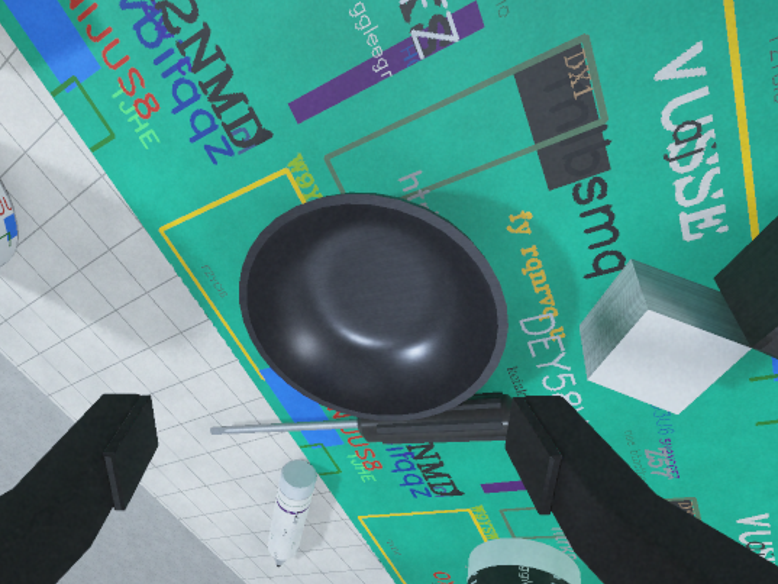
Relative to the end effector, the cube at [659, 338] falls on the right.
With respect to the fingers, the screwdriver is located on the right.
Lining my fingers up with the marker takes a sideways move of 2.0 cm to the left.
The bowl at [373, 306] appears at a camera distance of 20.2 cm.
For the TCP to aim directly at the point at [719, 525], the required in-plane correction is 16.7 cm to the right and 11.1 cm down.
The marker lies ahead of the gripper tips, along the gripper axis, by 13.7 cm.
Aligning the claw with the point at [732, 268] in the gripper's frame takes 11.9 cm to the right and 0.8 cm up.
